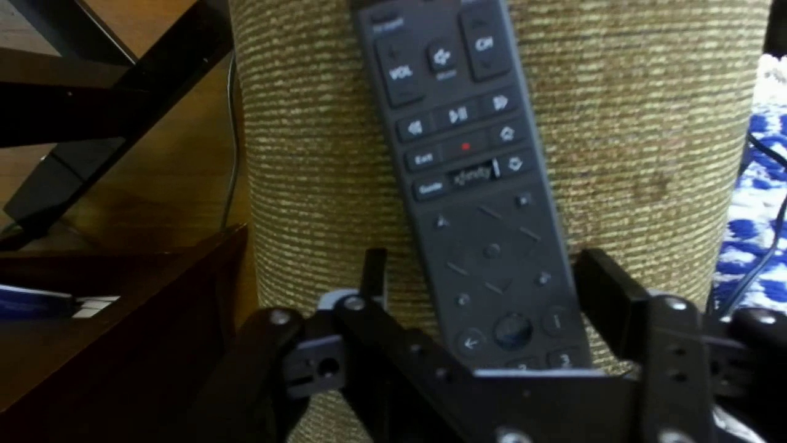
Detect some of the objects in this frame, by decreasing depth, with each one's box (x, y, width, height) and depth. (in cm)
- blue book: [0, 285, 76, 36], 67.0 cm
- black metal stand: [0, 0, 232, 241], 63.4 cm
- blue and white rug: [712, 55, 75, 258], 29.5 cm
- black remote control: [351, 0, 240, 369], 13.2 cm

